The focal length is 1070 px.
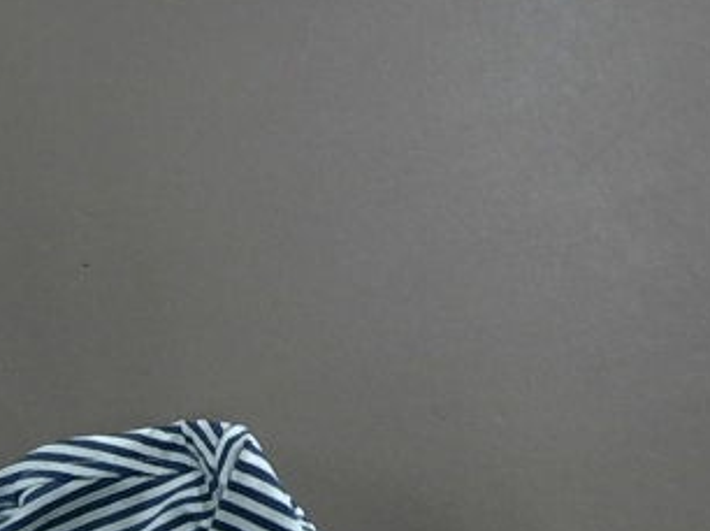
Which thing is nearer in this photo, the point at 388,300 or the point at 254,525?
the point at 254,525

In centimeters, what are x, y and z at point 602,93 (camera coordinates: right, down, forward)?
(9.2, -6.4, 40.2)

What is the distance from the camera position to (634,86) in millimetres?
401

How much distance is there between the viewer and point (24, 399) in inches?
15.02

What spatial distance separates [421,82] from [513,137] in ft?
0.143

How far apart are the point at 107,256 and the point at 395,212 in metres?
0.108

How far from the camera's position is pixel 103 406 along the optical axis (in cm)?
37.7

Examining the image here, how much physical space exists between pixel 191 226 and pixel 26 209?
0.217 feet

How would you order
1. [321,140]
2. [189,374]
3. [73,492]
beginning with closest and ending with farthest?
[73,492], [189,374], [321,140]

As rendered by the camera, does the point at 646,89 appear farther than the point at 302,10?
No

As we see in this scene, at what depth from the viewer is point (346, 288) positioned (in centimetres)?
38.3

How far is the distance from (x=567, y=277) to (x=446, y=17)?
12.1 centimetres

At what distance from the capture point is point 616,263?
373 mm

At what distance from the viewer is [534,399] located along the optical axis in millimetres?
356

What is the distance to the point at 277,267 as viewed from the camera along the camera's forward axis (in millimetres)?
390

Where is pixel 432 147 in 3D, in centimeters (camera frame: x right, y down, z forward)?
(2.9, -4.4, 40.2)

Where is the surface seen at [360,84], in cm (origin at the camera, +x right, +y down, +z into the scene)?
(0.2, -7.0, 41.8)

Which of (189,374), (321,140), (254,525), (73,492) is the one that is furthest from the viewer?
(321,140)

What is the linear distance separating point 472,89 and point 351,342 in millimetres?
111

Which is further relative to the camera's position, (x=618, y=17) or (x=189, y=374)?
(x=618, y=17)

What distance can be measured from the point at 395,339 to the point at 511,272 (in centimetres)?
4.7

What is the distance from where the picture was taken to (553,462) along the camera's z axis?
0.347 metres

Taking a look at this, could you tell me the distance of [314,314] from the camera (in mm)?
380
